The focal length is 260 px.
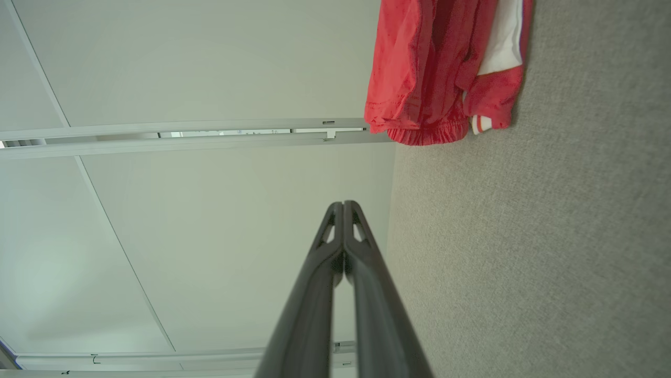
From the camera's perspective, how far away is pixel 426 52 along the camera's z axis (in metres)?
0.173

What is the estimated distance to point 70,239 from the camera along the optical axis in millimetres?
805

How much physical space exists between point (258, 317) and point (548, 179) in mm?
1151

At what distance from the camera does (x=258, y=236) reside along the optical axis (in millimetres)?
893

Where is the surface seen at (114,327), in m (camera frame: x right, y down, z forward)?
(-0.882, 0.559, 0.997)

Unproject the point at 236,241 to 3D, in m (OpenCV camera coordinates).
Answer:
(-0.336, 0.184, 0.889)

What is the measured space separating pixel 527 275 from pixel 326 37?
0.678 meters

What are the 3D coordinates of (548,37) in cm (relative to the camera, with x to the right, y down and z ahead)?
(12.7, -8.9, 14.8)

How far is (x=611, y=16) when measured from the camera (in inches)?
4.43

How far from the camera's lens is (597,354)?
133 millimetres

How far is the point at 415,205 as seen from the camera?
0.359m

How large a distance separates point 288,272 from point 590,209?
3.129 ft

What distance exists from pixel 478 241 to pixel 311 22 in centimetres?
65.0

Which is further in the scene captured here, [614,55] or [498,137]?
[498,137]

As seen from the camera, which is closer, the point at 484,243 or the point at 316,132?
the point at 484,243

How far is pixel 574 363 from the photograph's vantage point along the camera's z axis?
14.5 centimetres

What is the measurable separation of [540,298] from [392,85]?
0.186 m

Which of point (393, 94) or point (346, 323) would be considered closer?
point (393, 94)

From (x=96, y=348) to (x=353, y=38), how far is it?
5.112 feet

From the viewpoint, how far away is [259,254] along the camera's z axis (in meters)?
0.927

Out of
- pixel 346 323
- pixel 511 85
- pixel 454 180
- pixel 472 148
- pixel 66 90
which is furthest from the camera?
pixel 346 323

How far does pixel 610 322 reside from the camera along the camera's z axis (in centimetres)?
12.5

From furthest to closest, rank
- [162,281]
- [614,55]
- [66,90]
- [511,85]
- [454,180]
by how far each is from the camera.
1. [162,281]
2. [66,90]
3. [454,180]
4. [511,85]
5. [614,55]
